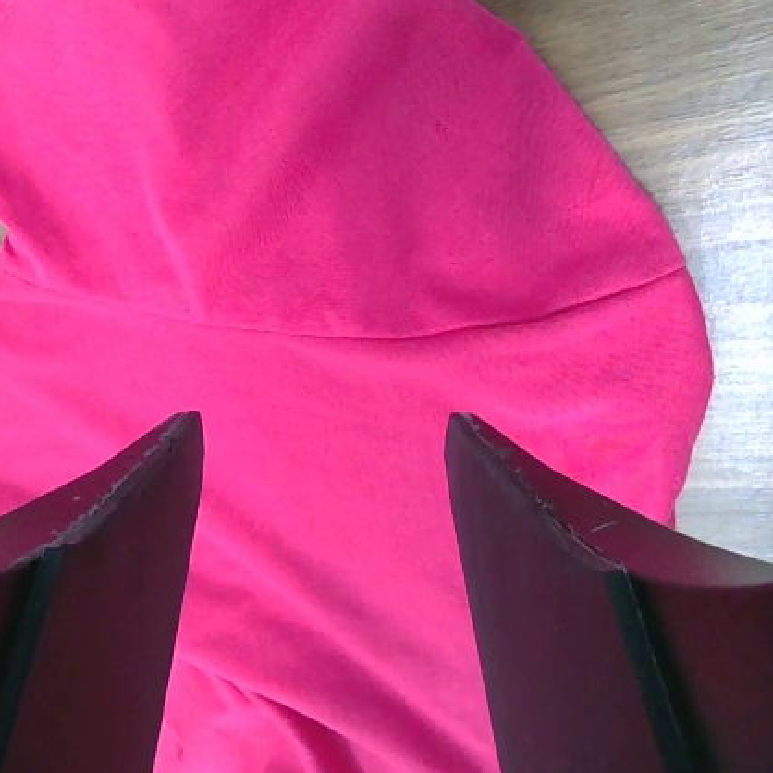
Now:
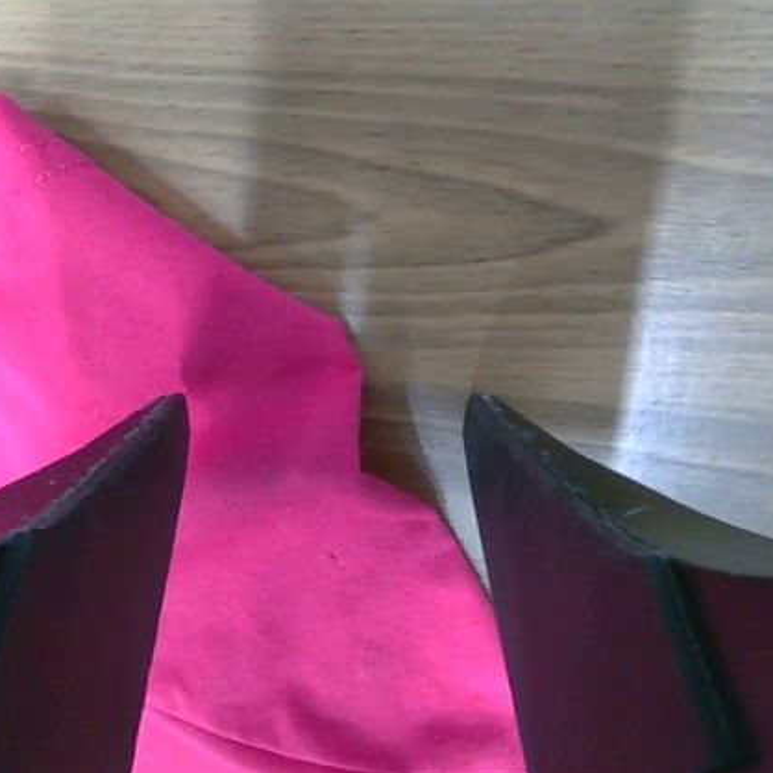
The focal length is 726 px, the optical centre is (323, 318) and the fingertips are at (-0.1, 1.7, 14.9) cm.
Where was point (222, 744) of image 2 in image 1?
[375, 345]
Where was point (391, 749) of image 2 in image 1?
[523, 299]
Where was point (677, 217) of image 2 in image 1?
out of view
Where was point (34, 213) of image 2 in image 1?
out of view
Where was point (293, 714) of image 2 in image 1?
[432, 296]
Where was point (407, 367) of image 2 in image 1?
out of view
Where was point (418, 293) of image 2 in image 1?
out of view
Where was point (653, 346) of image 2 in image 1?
out of view
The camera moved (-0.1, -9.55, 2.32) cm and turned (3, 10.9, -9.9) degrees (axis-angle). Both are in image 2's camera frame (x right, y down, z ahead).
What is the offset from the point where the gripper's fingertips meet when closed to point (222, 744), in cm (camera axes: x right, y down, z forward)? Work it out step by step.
Same point in image 1: (375, 345)
Lens distortion: small
With the camera's turn undone = (375, 345) rotated by (-3, -10.9, 9.9) degrees = (228, 380)
Shift in y = 380 - 744 = -364 px
Pixels from centre = 380 - 318 = 62 px
Depth = (focal length × move down - pixels from centre × move ahead) / shift = (726 × (-9.55) - 62 × 2.32) / (-364) = (-6933.3 - 143.84) / (-364) = -7077.14 / (-364) = 19.4 cm
Right of the camera ≈ -2.8 cm
Down from the camera ≈ 11.8 cm
From the fingertips = (right, down, depth) - fingertips = (-2.8, 11.8, 19.4) - (-0.1, 1.7, 14.9) = (-2.7, 10.1, 4.5) cm
If I closed now, would that point be between the fingertips? no
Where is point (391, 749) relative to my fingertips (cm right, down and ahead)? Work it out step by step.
Same point in image 1: (523, 299)
Lens distortion: small
With the camera's turn undone = (523, 299) rotated by (-3, -10.9, 9.9) degrees = (378, 359)
Shift in y = 359 - 749 = -390 px
Pixels from centre = 359 - 318 = 41 px
Depth = (focal length × move down - pixels from centre × move ahead) / shift = (726 × (-9.55) - 41 × 2.32) / (-390) = (-6933.3 - 95.12) / (-390) = -7028.42 / (-390) = 18.0 cm
Right of the camera ≈ 1.7 cm
Down from the camera ≈ 11.1 cm
From the fingertips = (right, down, depth) - fingertips = (1.7, 11.1, 18.0) - (-0.1, 1.7, 14.9) = (1.8, 9.4, 3.1) cm
If I closed now, would that point be between the fingertips? no
